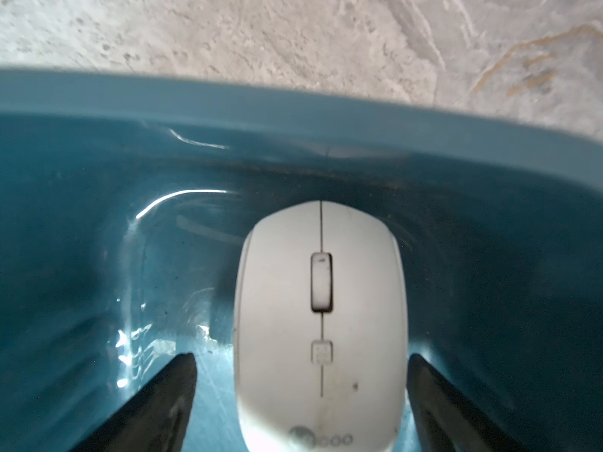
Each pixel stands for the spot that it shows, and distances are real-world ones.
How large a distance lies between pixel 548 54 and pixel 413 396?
0.126 meters

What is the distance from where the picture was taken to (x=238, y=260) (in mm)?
104

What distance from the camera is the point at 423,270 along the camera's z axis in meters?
0.105

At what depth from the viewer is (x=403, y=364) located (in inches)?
2.81

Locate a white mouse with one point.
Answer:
(321, 313)

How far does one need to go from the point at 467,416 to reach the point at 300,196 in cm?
8.0

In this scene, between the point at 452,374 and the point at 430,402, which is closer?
the point at 430,402

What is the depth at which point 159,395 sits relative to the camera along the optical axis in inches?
2.63

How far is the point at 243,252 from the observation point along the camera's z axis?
0.075 metres

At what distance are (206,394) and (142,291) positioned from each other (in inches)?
2.02

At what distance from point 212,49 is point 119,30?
0.035 meters

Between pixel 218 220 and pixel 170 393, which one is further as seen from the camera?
pixel 218 220

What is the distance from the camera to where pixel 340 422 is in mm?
67

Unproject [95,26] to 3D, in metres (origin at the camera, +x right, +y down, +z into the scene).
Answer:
(-0.076, -0.069, 0.092)

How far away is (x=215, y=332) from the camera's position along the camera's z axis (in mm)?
109

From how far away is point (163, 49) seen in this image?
93 millimetres

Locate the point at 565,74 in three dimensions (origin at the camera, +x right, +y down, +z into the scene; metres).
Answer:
(0.096, -0.051, 0.091)
